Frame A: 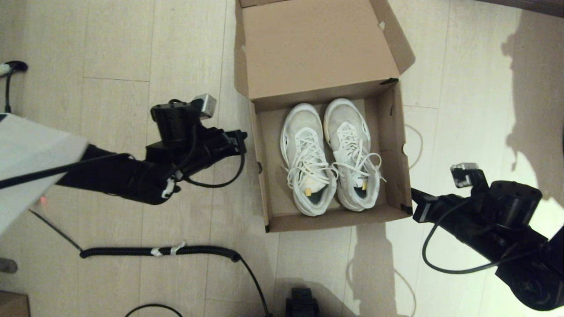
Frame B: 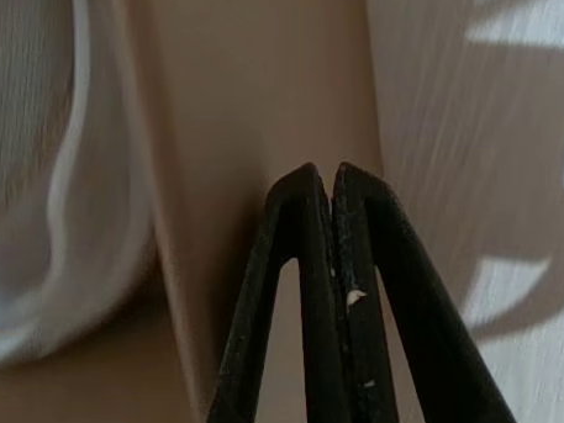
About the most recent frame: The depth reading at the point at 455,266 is 23.0cm.
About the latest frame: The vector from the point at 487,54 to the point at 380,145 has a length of 3.6cm.
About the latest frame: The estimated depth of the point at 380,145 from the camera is 21.3cm.
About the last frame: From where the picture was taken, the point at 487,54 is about 20.7cm away.
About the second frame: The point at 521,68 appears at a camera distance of 20.5cm.
